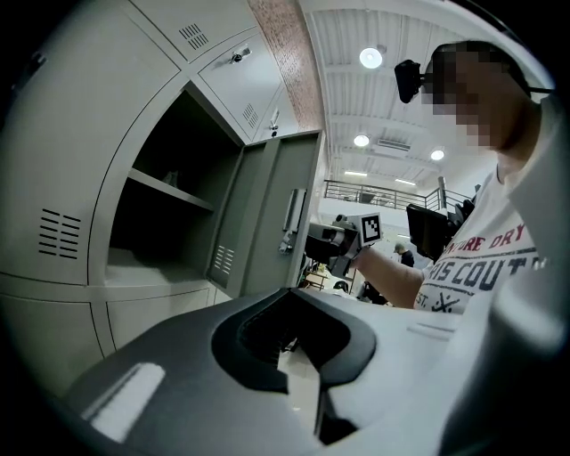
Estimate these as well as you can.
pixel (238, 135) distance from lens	34.4cm
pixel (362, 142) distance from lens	420.7cm
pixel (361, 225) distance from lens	23.9cm
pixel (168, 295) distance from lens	22.5cm
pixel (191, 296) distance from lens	28.4cm
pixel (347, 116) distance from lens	378.2cm
